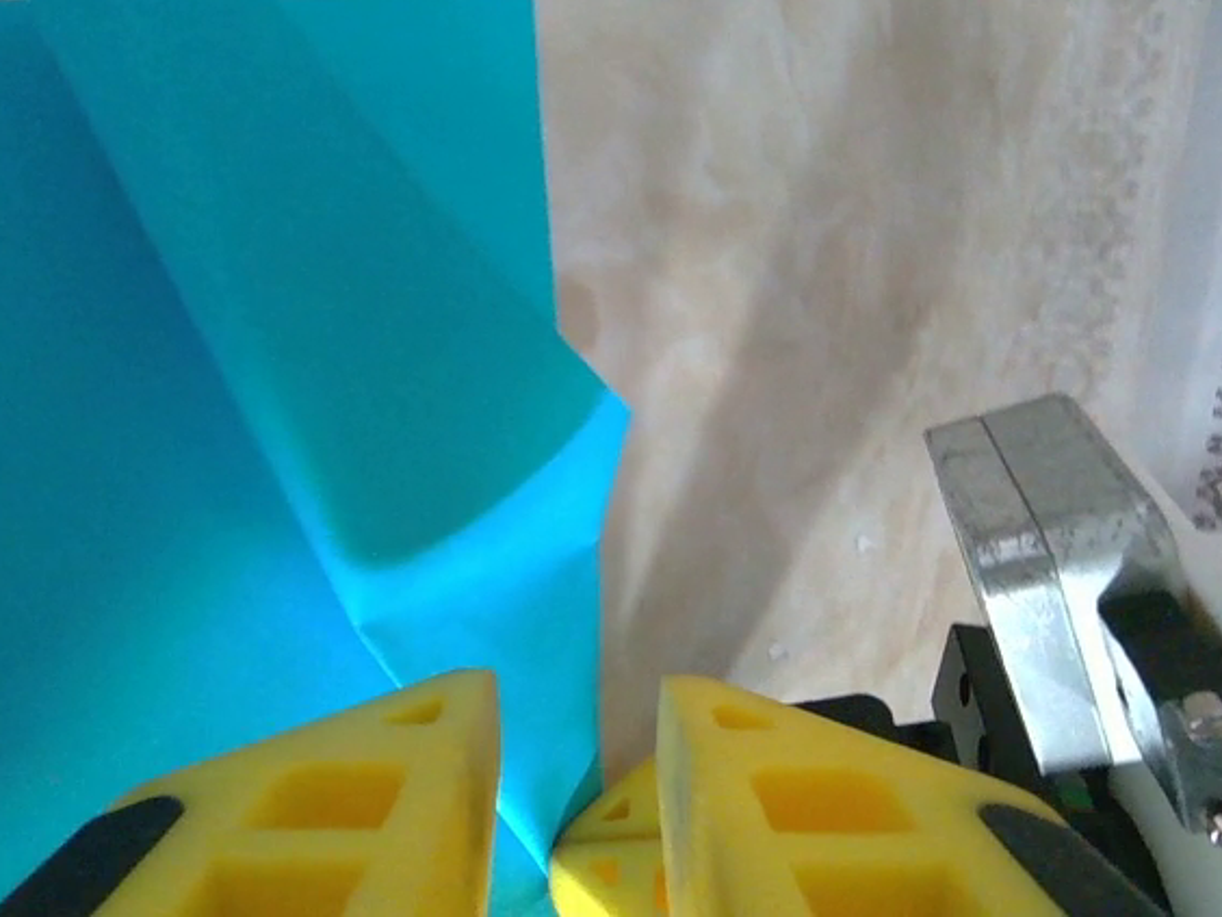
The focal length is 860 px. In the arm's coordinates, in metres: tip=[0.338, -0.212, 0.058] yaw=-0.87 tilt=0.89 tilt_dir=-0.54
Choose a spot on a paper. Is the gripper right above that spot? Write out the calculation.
Paper: at (118, 612)
Where the gripper would land: (375, 616)
Error right in the picture: about -0.031 m
Error up in the picture: about 0.009 m
Picture right, in the arm's axes = (cos(yaw), sin(yaw)) = (cos(-0.87), sin(-0.87)) = (0.645, -0.764)
Picture up, in the arm's axes = (-sin(yaw), cos(yaw)) = (0.764, 0.645)
Move = error right * picture right + error up * picture up = -0.031 * (0.645, -0.764) + 0.009 * (0.764, 0.645) = (-0.013, 0.029) m
New position = tip + move = (0.338, -0.212) + (-0.013, 0.029) = (0.325, -0.183) m
Length of the move = sqrt((-0.013)^2 + 0.029^2) = 0.032 m
Lined up (within 0.02 m)? 0.032 >= 0.02, so no
